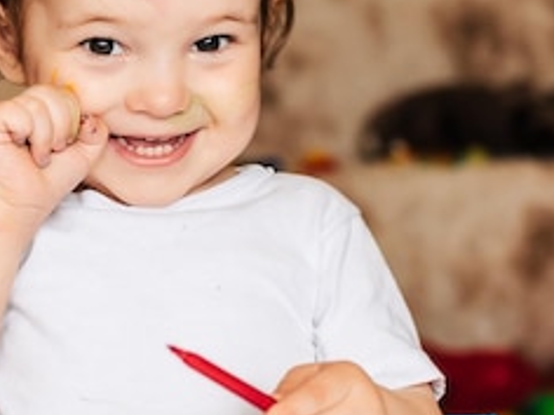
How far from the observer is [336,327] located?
113 centimetres

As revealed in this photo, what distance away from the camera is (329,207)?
1194 millimetres

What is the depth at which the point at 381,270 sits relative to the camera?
118 centimetres

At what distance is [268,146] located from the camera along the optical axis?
3487mm

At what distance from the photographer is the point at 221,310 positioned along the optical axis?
1.11m

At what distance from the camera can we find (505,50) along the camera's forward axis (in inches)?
139

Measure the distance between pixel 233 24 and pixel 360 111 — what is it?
2.48 m

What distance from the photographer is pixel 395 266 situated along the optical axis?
3.13m

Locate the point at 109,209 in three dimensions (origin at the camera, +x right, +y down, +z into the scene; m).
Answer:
(-0.11, 0.00, 1.14)

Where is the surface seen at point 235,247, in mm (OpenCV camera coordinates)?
(-26, 25, 1143)

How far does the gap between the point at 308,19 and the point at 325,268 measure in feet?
7.86

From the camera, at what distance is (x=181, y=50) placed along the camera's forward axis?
1.06 metres

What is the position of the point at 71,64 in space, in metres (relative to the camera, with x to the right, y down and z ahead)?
(-0.12, -0.09, 1.06)

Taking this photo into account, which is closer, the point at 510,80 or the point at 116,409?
the point at 116,409

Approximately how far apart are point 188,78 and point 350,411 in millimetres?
291

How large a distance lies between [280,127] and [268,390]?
7.94 ft

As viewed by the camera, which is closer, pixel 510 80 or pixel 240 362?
pixel 240 362

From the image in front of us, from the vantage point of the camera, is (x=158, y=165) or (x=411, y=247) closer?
(x=158, y=165)

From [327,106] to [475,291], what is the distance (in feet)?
1.91

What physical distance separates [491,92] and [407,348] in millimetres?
2305

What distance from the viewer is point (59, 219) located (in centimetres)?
114
